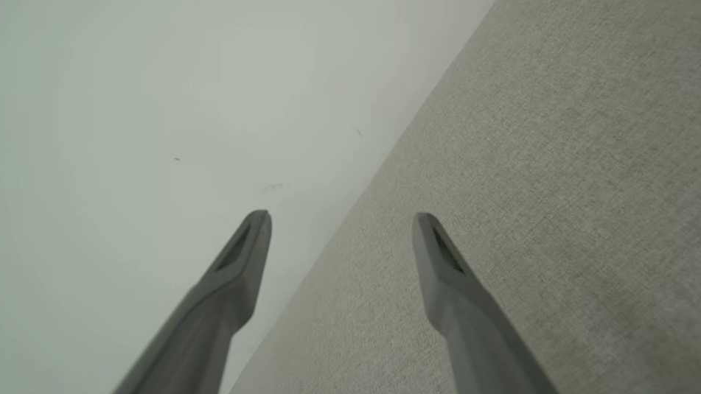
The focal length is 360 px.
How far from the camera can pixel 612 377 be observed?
13.1cm

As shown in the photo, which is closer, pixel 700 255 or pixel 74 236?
pixel 700 255

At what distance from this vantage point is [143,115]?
1.737 feet

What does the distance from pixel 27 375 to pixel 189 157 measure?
739 millimetres

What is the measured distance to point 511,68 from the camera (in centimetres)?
24.9

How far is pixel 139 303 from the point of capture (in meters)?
0.736

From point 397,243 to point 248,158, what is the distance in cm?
37.2

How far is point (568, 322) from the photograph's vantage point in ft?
0.491

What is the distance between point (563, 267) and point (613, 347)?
0.035 meters

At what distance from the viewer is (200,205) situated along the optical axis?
0.624 metres

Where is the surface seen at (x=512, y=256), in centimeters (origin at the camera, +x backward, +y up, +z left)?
(-18.5, -2.9, -8.0)

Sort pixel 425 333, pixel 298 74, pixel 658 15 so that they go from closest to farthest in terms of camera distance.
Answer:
1. pixel 658 15
2. pixel 425 333
3. pixel 298 74

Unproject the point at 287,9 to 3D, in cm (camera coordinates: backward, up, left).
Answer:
(-46.8, 25.3, 8.5)

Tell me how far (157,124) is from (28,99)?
18.0 centimetres

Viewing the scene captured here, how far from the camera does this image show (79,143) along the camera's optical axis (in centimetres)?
54.4

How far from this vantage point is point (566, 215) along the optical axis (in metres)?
0.167

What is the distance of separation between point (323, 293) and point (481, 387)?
327 millimetres

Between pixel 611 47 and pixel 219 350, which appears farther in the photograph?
pixel 611 47

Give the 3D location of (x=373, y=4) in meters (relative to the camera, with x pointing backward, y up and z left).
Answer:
(-0.475, 0.261, -0.030)

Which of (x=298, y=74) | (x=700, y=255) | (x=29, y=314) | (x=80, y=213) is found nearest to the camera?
(x=700, y=255)

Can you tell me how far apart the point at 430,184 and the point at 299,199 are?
15.06 inches

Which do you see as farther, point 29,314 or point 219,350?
point 29,314

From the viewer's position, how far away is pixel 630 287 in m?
0.135
